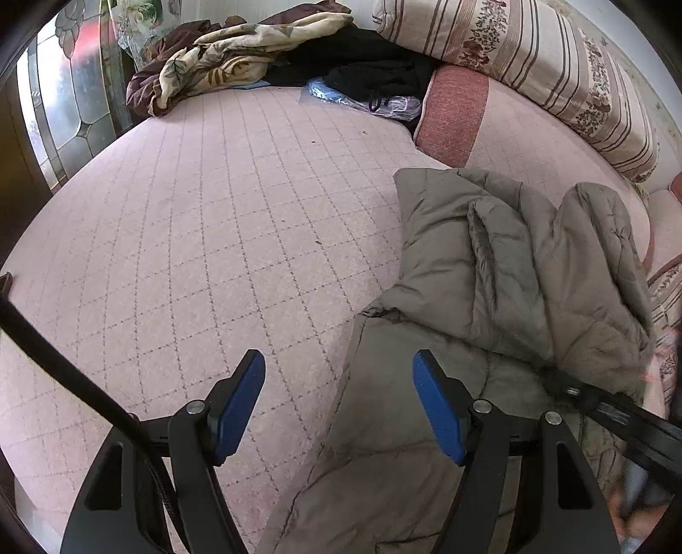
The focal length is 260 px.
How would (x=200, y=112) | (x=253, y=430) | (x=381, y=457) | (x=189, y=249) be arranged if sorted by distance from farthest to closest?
(x=200, y=112) > (x=189, y=249) > (x=253, y=430) > (x=381, y=457)

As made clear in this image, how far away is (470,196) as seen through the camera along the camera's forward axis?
0.737 feet

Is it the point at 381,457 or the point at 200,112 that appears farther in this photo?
the point at 200,112

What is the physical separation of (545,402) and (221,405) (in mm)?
233

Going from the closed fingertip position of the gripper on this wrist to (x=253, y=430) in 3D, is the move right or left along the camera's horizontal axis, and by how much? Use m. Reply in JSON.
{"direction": "left", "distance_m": 0.053}

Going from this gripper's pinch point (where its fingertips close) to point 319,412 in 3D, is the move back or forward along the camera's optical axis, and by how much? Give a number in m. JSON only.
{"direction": "forward", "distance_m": 0.025}

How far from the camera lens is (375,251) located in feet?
0.799

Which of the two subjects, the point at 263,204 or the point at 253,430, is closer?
the point at 253,430

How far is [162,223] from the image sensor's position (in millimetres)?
215

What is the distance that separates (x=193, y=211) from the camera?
0.753 ft

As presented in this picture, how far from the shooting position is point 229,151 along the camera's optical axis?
295 millimetres

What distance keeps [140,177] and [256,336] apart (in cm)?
28.0

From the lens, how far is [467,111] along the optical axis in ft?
1.194

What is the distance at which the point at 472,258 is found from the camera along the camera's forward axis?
19.4 centimetres

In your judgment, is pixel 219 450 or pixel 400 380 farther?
pixel 400 380

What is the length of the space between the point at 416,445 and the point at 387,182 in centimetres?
29.4

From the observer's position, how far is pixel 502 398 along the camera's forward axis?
0.494 ft

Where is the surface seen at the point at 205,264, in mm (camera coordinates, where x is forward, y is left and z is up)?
(199, 112, 18)

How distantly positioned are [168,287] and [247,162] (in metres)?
0.189

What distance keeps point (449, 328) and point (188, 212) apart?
259mm

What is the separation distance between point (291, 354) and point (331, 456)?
0.076 metres

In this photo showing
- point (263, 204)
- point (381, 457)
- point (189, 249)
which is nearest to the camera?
point (381, 457)

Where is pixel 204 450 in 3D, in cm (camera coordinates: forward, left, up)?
(5.7, 3.9, -4.7)

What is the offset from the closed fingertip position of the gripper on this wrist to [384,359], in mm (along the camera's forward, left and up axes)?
(23, -27, -10)

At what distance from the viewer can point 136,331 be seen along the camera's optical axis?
153mm

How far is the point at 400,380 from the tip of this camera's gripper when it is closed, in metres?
0.044

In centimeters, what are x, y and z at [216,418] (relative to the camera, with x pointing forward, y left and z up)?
(6.7, 3.8, -4.1)
